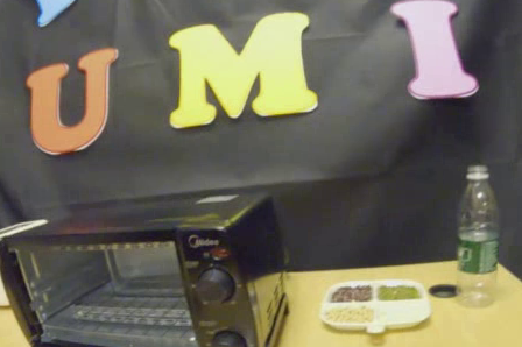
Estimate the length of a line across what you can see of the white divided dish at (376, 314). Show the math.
True span ≈ 16.1 cm
Edges: (321, 306), (430, 306)
Apparent span = 430 - 321 = 109 px
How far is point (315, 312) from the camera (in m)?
0.547
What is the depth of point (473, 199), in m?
0.478
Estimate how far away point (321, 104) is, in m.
0.796
